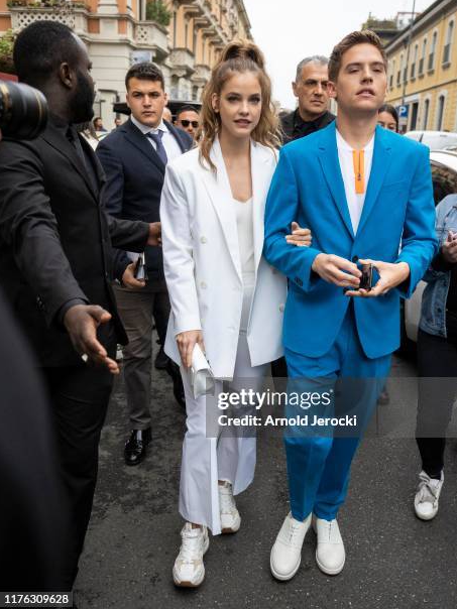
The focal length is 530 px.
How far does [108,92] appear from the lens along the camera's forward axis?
20.4m

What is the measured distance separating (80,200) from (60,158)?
0.50 feet

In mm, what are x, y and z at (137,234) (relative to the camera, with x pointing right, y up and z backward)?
(-435, 336, -2558)

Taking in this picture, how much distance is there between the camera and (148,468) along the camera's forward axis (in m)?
3.11

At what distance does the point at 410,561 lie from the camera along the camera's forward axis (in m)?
2.36

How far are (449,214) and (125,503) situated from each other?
2.18 metres

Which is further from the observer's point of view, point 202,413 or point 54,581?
point 202,413

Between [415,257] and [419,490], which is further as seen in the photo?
[419,490]

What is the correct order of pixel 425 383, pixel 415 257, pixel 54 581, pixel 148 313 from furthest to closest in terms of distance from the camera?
1. pixel 148 313
2. pixel 425 383
3. pixel 415 257
4. pixel 54 581

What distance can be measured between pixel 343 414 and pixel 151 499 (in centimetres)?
114

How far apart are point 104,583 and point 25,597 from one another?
1417 millimetres

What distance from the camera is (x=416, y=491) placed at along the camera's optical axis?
2.88m

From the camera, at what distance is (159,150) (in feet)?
11.1

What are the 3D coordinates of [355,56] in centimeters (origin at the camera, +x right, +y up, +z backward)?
(50, 97, -208)

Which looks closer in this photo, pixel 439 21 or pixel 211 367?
pixel 211 367

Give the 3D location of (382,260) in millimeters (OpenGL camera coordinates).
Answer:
(631, 179, -2185)

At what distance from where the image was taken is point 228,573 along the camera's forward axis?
229 centimetres

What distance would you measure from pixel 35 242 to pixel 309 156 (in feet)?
3.70

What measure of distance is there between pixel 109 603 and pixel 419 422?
1.68 meters

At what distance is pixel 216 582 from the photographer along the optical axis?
7.38 ft

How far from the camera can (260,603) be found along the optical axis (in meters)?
2.13

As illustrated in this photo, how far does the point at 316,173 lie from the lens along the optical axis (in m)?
2.12

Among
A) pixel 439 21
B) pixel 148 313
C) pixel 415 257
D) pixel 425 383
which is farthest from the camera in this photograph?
pixel 439 21
